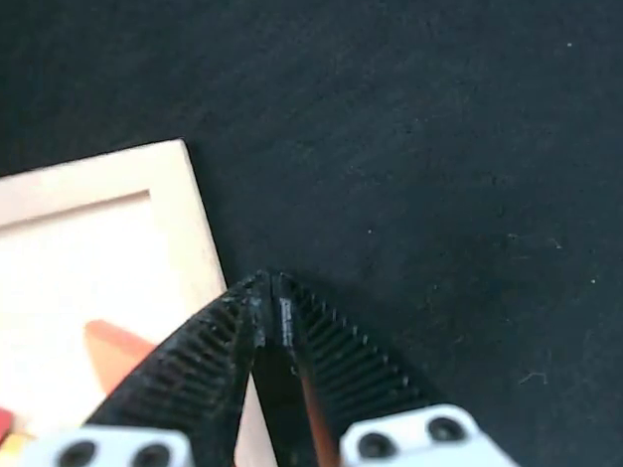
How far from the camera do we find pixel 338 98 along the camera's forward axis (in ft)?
0.41

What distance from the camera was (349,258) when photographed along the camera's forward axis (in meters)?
0.13

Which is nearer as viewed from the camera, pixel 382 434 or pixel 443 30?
pixel 382 434

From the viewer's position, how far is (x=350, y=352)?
0.10m

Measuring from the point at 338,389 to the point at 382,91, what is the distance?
0.266 feet

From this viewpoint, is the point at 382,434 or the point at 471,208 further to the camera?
the point at 471,208

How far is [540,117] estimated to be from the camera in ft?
0.46

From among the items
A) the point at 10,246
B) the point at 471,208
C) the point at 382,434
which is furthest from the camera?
the point at 471,208

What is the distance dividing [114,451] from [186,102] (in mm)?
85

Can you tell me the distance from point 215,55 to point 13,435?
0.378ft

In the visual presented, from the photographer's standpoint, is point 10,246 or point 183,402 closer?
point 183,402

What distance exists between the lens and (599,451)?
17.3cm

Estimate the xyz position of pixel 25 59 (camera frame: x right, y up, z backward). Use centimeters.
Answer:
(-7.1, 4.3, -11.0)

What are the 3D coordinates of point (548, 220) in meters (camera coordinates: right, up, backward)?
(0.077, 0.004, -0.147)

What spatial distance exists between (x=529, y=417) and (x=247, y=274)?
0.370 feet

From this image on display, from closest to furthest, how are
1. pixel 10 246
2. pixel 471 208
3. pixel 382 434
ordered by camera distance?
pixel 382 434
pixel 10 246
pixel 471 208

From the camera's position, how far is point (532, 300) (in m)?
0.15

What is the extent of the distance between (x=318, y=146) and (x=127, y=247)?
58mm

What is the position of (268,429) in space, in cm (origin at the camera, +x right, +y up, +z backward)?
(-1.3, -6.0, -13.9)

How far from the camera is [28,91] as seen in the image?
4.40 inches

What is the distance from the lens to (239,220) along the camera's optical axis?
124 mm

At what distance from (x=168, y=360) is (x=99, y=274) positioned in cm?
4.0

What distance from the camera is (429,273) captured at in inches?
5.49
